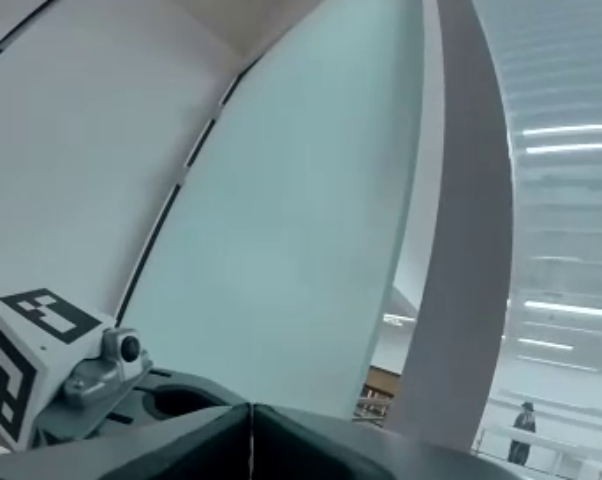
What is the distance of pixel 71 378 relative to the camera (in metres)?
0.09

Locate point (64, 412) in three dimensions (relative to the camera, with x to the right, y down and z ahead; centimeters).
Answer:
(-10.4, 7.5, 7.4)

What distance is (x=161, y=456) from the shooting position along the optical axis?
0.05 metres

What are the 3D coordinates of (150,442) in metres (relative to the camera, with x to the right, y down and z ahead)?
(-0.045, 0.062, 0.059)

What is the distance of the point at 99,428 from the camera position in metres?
0.08

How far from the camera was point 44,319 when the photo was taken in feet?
0.31

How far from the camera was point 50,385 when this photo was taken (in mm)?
73

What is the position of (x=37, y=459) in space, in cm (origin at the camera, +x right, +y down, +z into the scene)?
(-6.7, 5.6, 3.4)

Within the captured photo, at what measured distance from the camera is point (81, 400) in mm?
83

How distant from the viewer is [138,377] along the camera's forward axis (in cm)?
12.5

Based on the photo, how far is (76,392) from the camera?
83 mm

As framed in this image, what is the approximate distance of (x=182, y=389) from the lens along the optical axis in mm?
130
